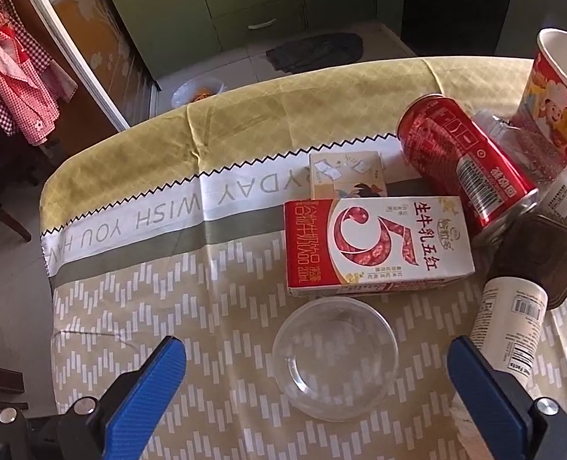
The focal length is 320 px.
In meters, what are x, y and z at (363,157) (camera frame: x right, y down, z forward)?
(0.063, -0.059, 0.243)

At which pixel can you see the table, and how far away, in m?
(226, 440), 0.181 m

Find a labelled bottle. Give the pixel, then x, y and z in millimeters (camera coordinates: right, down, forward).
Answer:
(507,327), at (126, 54, 141)

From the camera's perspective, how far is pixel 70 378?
218mm

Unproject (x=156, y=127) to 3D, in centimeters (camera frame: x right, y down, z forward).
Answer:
(-13.0, -10.4, 29.3)

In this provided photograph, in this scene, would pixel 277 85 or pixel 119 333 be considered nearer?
pixel 119 333

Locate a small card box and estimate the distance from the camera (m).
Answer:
(347,175), 0.237 m

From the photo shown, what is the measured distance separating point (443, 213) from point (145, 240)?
23.7cm

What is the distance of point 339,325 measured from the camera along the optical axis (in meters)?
0.20

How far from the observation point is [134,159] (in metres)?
0.29

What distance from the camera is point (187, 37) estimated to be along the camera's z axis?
1.36 m

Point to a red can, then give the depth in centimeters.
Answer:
[466,167], 17.4 centimeters

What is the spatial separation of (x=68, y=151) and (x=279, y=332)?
1.35 m

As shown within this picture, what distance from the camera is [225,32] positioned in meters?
1.40

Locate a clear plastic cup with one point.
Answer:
(335, 365)

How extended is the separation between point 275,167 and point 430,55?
4.375ft

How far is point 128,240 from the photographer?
26.7cm

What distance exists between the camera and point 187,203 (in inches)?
10.71

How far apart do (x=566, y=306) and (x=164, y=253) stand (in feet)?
1.09

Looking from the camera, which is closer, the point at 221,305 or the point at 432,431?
the point at 432,431

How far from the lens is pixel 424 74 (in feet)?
0.89

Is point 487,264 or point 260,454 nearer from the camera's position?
point 260,454
